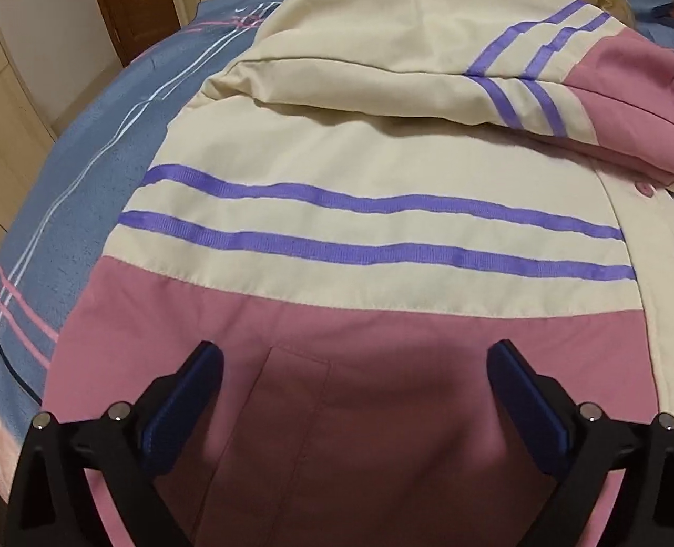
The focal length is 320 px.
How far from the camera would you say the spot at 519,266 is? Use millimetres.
Roughly 100 mm from the viewpoint.

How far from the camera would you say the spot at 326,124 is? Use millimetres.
Roughly 125 mm from the viewpoint.

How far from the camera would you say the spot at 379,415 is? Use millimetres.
Roughly 81 mm from the viewpoint.

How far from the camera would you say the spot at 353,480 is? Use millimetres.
Roughly 72 mm from the viewpoint.

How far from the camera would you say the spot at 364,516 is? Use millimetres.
Roughly 67 mm from the viewpoint.

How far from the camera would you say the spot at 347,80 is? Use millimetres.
Roughly 122 mm from the viewpoint.

